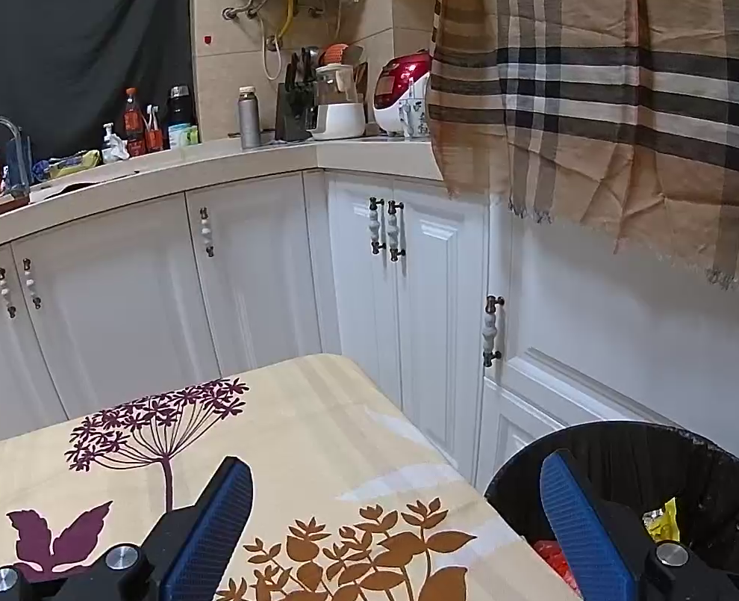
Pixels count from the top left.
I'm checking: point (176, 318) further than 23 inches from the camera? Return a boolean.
True

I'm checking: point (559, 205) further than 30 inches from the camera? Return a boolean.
False

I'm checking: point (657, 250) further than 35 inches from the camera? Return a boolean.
False

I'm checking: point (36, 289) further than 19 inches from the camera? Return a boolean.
True

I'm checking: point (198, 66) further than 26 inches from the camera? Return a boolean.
True

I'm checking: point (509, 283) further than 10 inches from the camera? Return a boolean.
True

